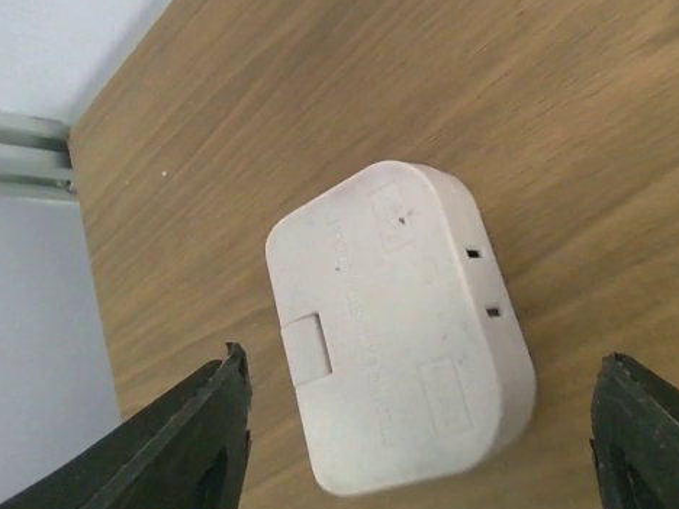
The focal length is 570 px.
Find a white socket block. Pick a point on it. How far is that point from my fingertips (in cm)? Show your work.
Where the fingertips would meet: at (418, 392), depth ≈ 9.5 cm
White socket block: at (411, 364), depth ≈ 11.2 cm
Ahead = object depth - fingertip depth = 11.2 - 9.5 = 1.7 cm
Right of the fingertips ≈ -0.1 cm
Down from the fingertips ≈ 0.1 cm
Straight-line distance = √(ahead² + right² + down²) = √(1.7² + (-0.1)² + 0.1²) = 1.7 cm
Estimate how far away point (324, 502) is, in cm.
14.4
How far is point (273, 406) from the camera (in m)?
0.158
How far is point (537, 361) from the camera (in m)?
0.116
